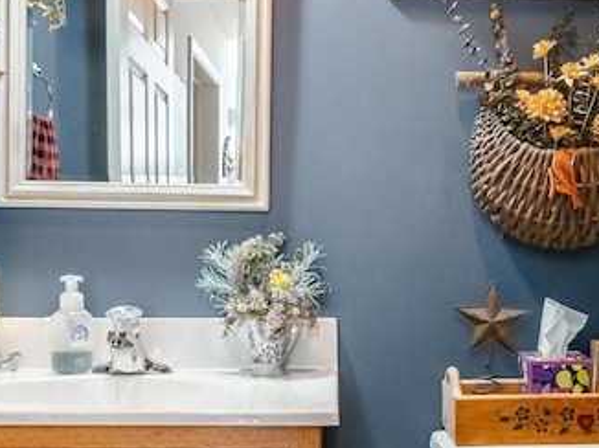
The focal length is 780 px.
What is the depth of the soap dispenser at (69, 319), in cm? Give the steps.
Edges: (67, 274), (72, 375)
Actual size: about 20.0 cm
Apparent size = sqrt((72 - 67)^2 + (375 - 274)^2) = 101 px
Depth = focal length * actual size / apparent size = 780 * 20.0 / 101 = 154.5 cm
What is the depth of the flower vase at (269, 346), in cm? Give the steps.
Edges: (271, 318), (271, 376)
Actual size: about 11.2 cm
Apparent size = 376 - 318 = 58 px
Depth = focal length * actual size / apparent size = 780 * 11.2 / 58 = 150.6 cm
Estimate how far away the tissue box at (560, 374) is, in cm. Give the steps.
Edges: (520, 374), (591, 374)
Actual size: about 13.6 cm
Apparent size = 591 - 520 = 71 px
Depth = focal length * actual size / apparent size = 780 * 13.6 / 71 = 149.4 cm
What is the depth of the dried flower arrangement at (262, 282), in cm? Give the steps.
Edges: (197, 283), (327, 283)
Actual size: about 25.3 cm
Apparent size = 327 - 197 = 130 px
Depth = focal length * actual size / apparent size = 780 * 25.3 / 130 = 151.8 cm
